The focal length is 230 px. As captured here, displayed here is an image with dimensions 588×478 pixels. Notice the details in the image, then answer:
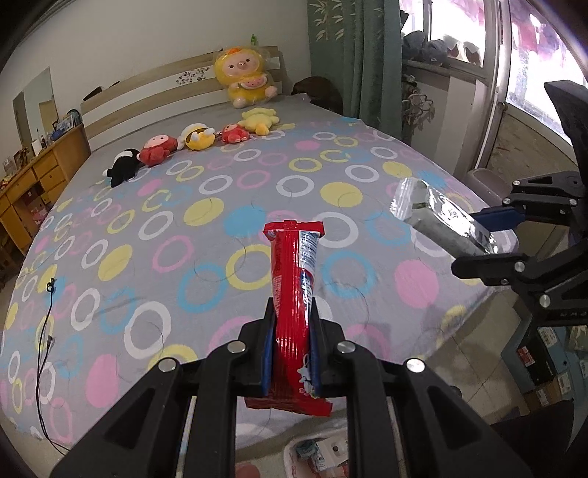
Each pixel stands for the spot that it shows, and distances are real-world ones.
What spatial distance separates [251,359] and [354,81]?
154.2 centimetres

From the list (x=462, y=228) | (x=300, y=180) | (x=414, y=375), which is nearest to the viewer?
(x=414, y=375)

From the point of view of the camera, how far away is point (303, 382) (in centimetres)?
8.4

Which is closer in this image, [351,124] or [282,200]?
[282,200]

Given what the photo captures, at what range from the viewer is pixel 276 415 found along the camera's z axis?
0.24 meters

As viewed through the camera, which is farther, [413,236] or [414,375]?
[413,236]

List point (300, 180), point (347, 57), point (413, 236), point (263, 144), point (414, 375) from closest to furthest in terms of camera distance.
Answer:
point (414, 375)
point (413, 236)
point (300, 180)
point (263, 144)
point (347, 57)

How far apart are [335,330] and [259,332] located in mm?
33

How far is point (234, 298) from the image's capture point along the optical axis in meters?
0.36

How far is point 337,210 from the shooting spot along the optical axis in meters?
0.52

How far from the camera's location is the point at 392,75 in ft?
2.85

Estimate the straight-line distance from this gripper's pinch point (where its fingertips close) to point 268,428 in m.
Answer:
0.23

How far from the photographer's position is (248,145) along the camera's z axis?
830 mm

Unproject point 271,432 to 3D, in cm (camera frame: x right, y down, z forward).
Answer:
(-2.7, 24.9, 22.7)

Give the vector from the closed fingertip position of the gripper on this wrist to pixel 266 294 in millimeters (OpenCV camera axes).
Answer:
(-40, 44, 237)

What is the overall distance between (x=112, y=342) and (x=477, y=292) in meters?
0.72

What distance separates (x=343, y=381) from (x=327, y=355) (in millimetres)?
12

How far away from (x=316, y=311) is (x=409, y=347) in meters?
0.28

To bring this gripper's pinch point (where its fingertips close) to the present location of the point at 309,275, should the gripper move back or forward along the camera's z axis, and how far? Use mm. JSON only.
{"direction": "back", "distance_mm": 18}

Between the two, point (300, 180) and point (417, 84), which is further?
point (417, 84)

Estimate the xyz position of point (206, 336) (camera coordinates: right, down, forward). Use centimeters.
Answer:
(-13.2, 13.8, 31.4)

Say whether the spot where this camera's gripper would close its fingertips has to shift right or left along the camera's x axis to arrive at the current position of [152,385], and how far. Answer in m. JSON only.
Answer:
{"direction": "left", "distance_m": 0.046}

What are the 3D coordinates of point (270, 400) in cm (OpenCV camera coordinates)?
(-0.9, 6.8, 8.3)

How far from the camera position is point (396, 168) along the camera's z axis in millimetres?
661

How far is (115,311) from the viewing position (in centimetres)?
33.4

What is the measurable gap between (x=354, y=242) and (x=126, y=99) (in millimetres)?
1989

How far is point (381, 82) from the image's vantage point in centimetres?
97.6
